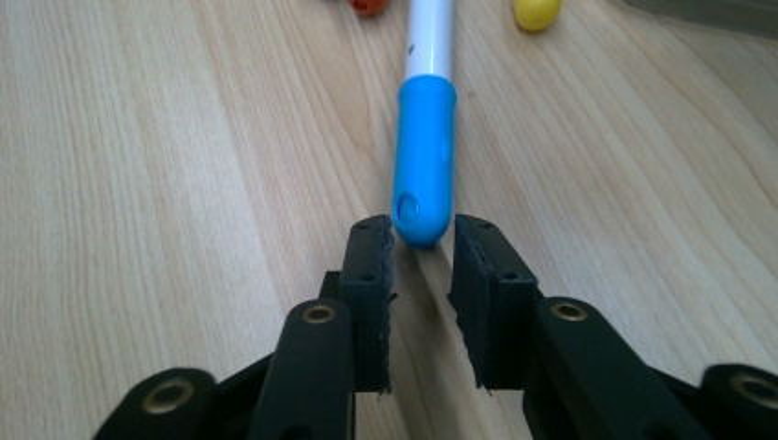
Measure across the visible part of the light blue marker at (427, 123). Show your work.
Physical span ≈ 1.7 cm
Endpoints: (396, 122), (453, 124)
Apparent span = √((453 - 396)² + (124 - 122)²) = 57 px
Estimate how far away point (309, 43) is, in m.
0.136
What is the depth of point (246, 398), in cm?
6.3
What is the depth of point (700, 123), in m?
0.127
